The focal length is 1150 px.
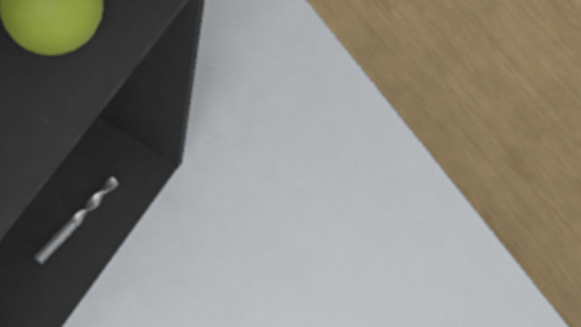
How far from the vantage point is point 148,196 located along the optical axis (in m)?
1.022

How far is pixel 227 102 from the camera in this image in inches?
42.64

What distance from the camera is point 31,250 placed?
38.77 inches

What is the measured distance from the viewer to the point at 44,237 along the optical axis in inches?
39.03

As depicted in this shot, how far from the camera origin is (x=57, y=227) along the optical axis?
99.7cm

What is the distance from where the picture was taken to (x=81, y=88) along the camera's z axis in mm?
718
